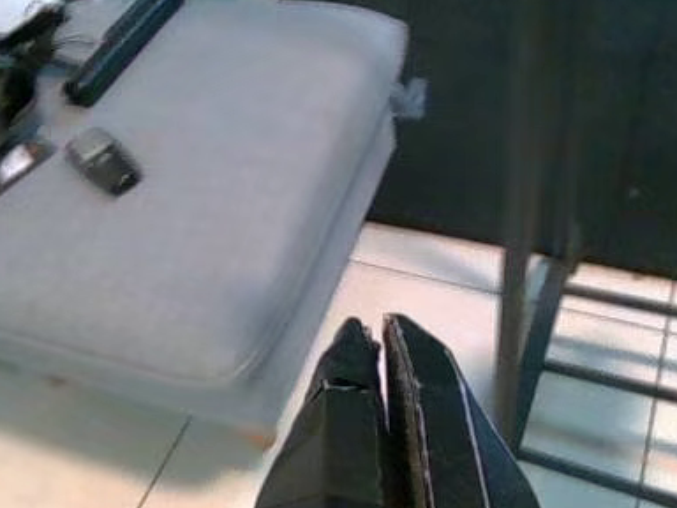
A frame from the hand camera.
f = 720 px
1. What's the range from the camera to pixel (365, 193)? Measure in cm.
86.4 cm.
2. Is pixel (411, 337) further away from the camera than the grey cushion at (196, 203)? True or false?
False.
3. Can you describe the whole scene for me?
A slightly blurry view looks down past a pair of pointed gripper jaws towards a padded piece of furniture with several small items on it. Pale tiles cover the floor, and a dark panel and a metal frame with bars stand on the right.
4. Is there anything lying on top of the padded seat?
Yes, several small items.
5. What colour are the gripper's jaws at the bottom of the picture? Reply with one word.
Black
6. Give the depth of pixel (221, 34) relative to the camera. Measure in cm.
85.3 cm.
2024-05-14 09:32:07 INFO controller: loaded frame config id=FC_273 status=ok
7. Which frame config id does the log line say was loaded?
FC_273
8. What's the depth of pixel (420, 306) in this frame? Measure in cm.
96.9 cm.
